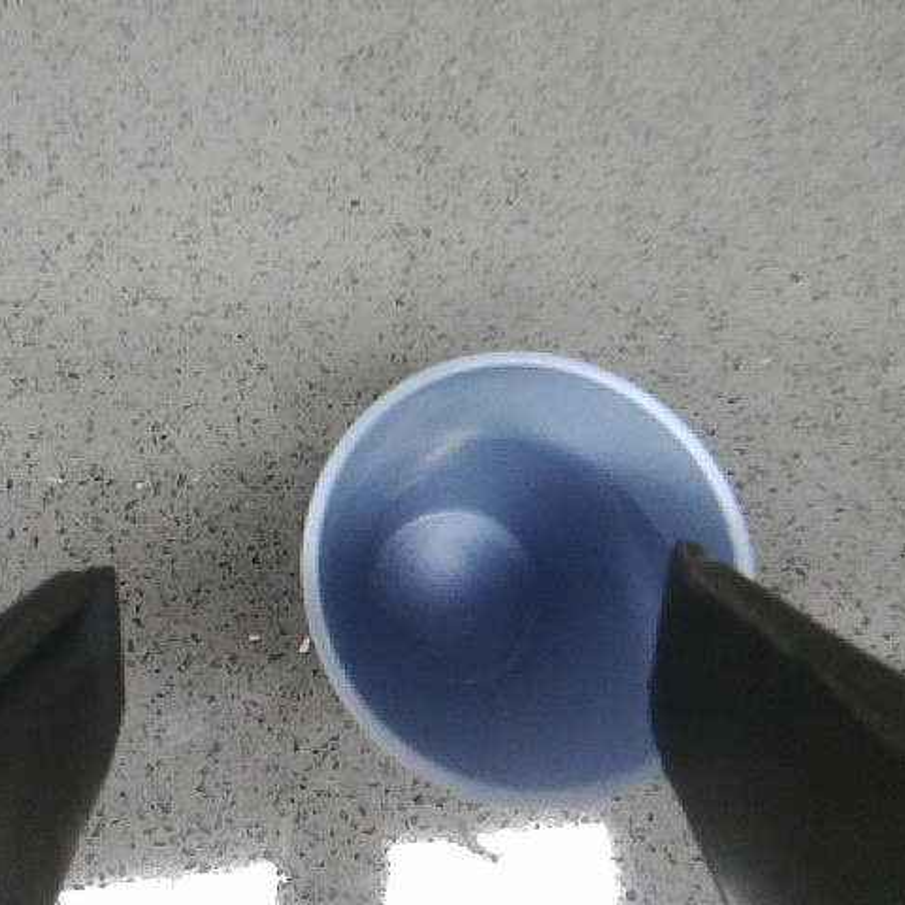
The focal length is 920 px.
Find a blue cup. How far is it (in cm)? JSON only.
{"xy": [496, 517], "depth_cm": 26.7}
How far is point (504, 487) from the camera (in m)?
0.245
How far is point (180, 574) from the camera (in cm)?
26.0
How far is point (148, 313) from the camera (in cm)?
28.0
